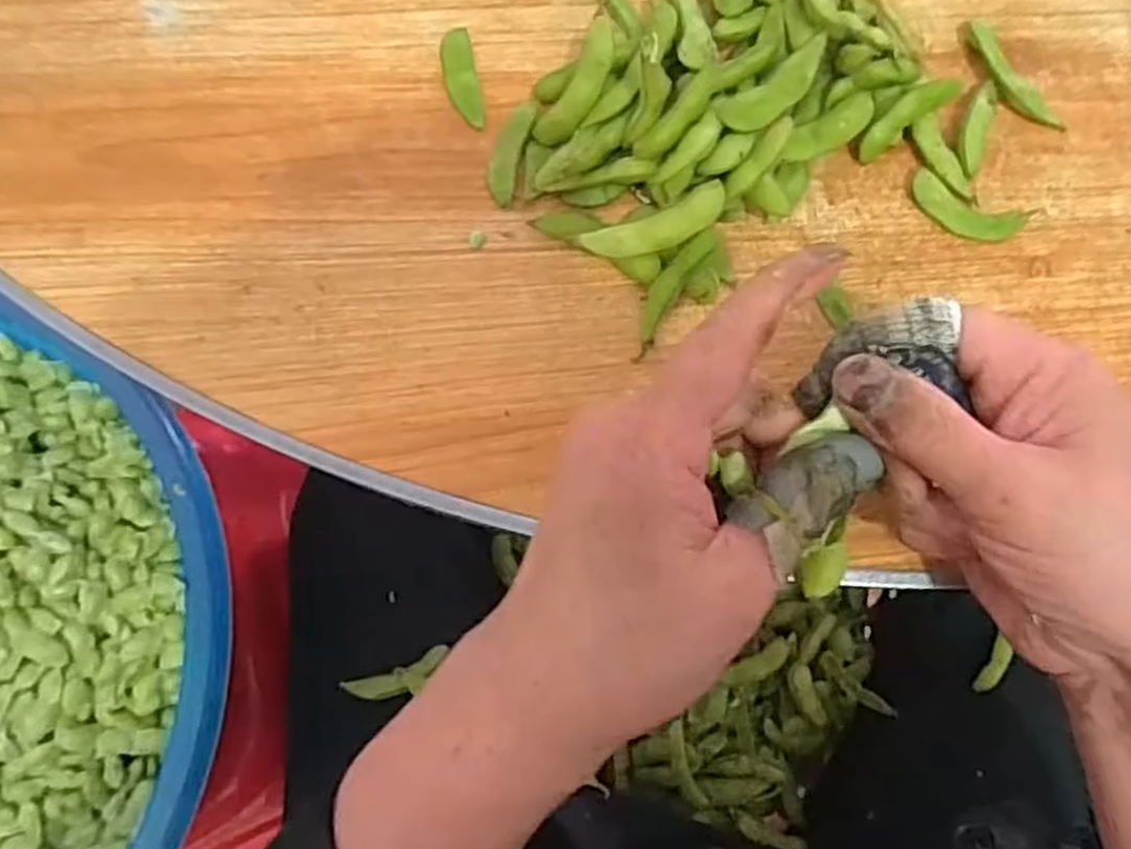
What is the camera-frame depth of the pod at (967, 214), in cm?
31.4
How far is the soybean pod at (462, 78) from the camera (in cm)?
32.3
